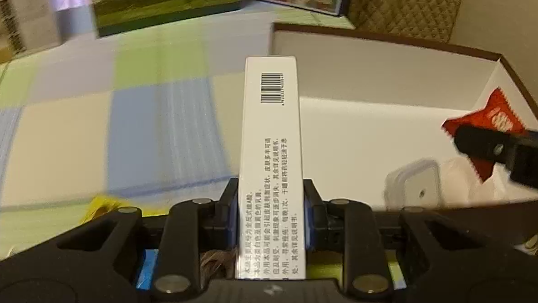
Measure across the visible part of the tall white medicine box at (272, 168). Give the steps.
Real span ≈ 2.5 cm
Opposite edges: (240, 168), (302, 168)
Apparent span = 302 - 240 = 62 px
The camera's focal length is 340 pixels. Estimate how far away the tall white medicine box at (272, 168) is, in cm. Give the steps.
Distance from the camera = focal length * real span / apparent span = 340 * 2.5 / 62 = 13.7 cm
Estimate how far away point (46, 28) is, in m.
0.473
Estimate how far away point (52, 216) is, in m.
0.302
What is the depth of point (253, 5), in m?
0.658
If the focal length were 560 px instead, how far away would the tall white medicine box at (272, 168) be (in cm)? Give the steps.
Distance from the camera = focal length * real span / apparent span = 560 * 2.5 / 62 = 22.6 cm
